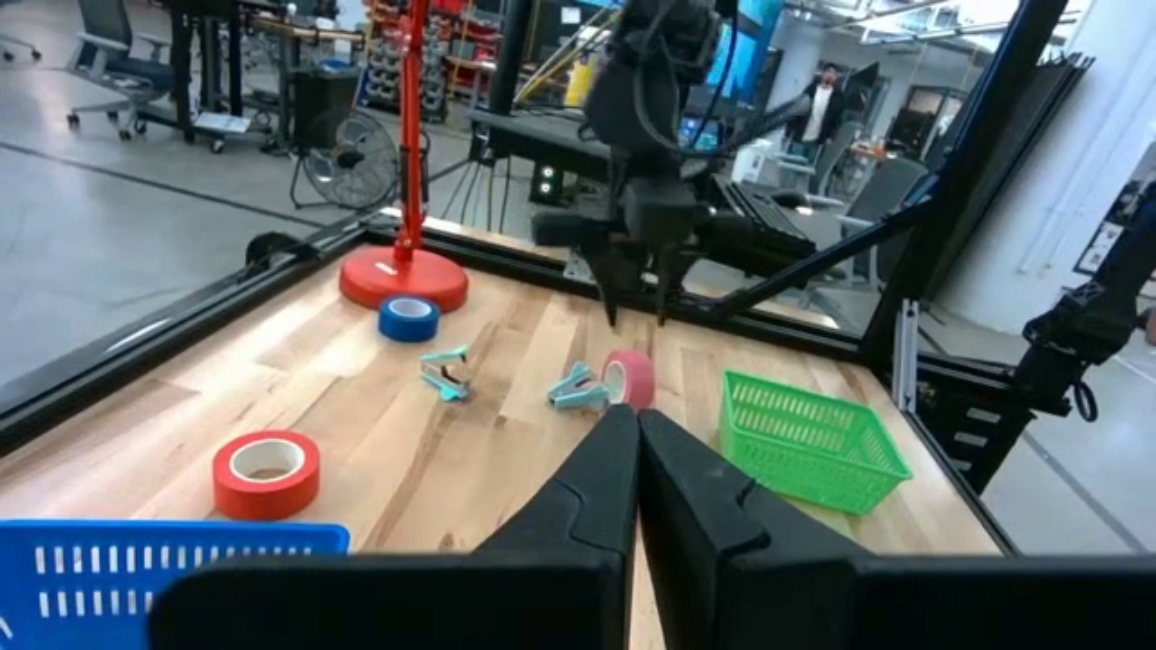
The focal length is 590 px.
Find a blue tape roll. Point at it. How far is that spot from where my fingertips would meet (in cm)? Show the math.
Where the fingertips would meet: pixel (637, 434), depth ≈ 11.0 cm
Blue tape roll: pixel (410, 320), depth ≈ 61.3 cm
Ahead = object depth - fingertip depth = 61.3 - 11.0 = 50.3 cm
Right of the fingertips ≈ -19.0 cm
Down from the fingertips ≈ -3.2 cm
Distance = √(ahead² + right² + down²) = √(50.3² + (-19.0)² + (-3.2)²) = 53.9 cm
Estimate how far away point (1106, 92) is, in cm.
363.8
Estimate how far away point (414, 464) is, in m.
0.45
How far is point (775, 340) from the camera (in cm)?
85.2
